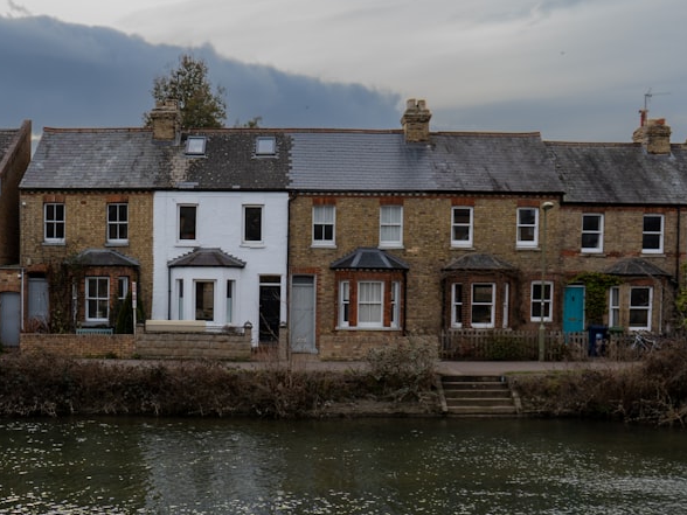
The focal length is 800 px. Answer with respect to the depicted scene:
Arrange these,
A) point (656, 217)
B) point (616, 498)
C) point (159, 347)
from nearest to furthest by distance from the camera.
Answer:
point (616, 498) → point (159, 347) → point (656, 217)

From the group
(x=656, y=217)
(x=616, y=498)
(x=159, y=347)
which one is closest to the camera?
(x=616, y=498)

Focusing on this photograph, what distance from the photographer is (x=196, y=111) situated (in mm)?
48164

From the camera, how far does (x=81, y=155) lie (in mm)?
33244

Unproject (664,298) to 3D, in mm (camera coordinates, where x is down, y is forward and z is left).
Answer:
(1650, 31659, -12931)

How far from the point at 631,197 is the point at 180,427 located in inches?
807

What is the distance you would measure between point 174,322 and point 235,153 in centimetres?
838

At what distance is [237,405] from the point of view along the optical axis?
2391 centimetres

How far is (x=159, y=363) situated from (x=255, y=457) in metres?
7.00

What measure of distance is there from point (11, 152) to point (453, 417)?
2185cm

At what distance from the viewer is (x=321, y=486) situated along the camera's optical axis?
55.4 ft

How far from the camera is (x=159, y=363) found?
81.7 ft

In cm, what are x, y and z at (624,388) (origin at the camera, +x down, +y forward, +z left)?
(399, 2392, -857)

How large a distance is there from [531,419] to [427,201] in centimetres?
1094

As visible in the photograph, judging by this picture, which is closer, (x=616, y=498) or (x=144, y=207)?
(x=616, y=498)

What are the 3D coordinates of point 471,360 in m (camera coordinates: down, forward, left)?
(3.75, 28.78, -4.67)

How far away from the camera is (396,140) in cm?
3403

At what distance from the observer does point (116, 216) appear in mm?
31963

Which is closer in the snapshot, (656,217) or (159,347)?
(159,347)

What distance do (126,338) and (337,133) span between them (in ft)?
41.9

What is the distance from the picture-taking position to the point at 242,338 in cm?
2761

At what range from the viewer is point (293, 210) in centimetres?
3179

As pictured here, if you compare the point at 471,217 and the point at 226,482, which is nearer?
the point at 226,482
